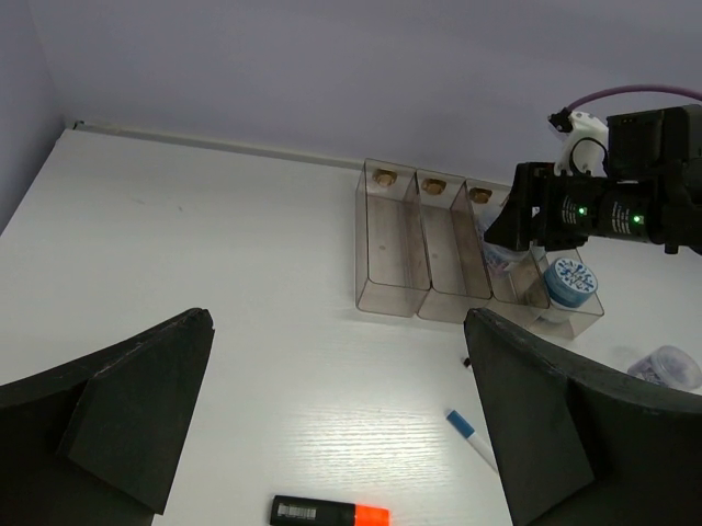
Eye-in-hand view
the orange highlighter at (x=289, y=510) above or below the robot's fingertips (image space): below
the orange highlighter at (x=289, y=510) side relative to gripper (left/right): left
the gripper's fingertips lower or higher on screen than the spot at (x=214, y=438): higher
